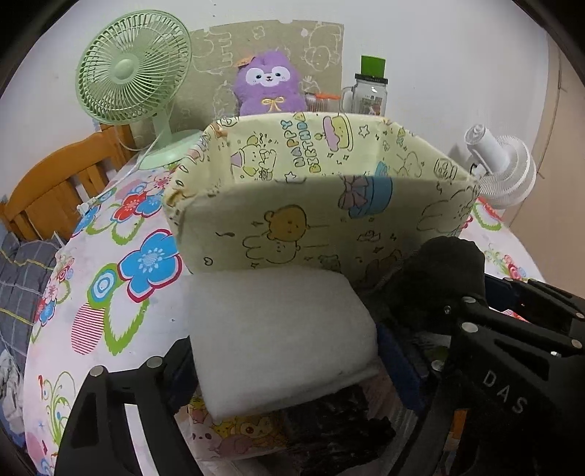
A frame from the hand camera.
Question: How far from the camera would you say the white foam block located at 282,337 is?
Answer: 9.5cm

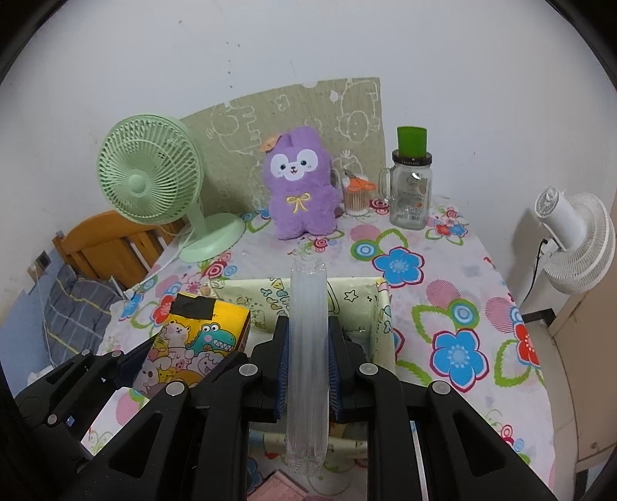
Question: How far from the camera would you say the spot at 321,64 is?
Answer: 34.1cm

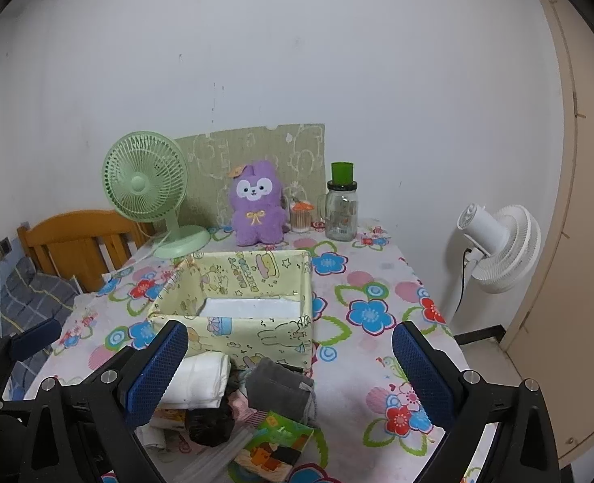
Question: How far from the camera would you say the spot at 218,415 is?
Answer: 19.0cm

